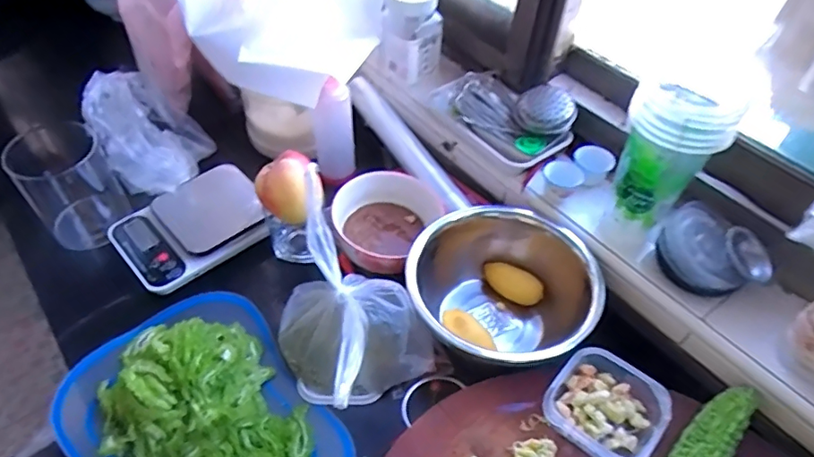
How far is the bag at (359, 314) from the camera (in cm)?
54.3
